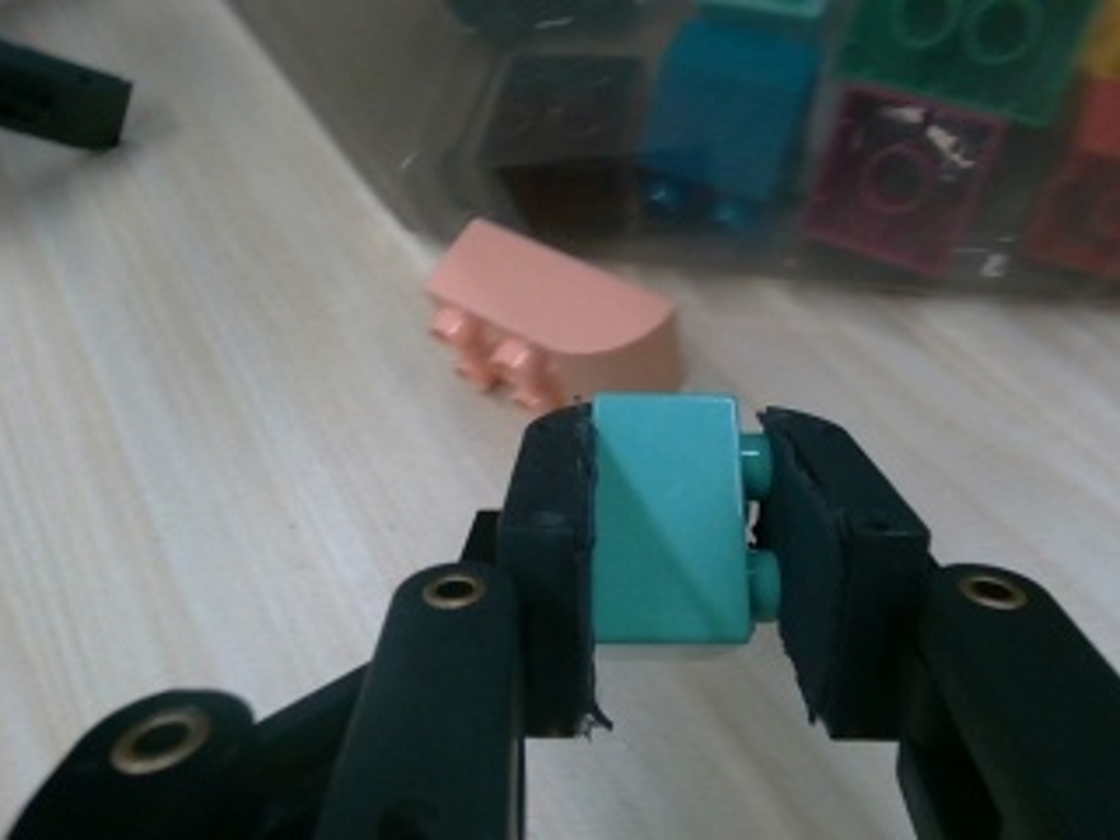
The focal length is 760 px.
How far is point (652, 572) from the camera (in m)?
0.09
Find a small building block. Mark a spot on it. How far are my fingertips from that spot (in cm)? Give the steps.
Where the fingertips would meet: at (674, 464), depth ~ 11.2 cm
Small building block: at (911, 152), depth ~ 15.1 cm
Forward = object depth - fingertip depth = 15.1 - 11.2 = 3.9 cm
Right of the fingertips ~ 5.0 cm
Down from the fingertips ~ -6.0 cm
Distance = sqrt(forward**2 + right**2 + down**2) = sqrt(3.9**2 + 5.0**2 + (-6.0)**2) = 8.7 cm
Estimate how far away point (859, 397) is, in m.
0.16
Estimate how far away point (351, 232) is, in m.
0.20
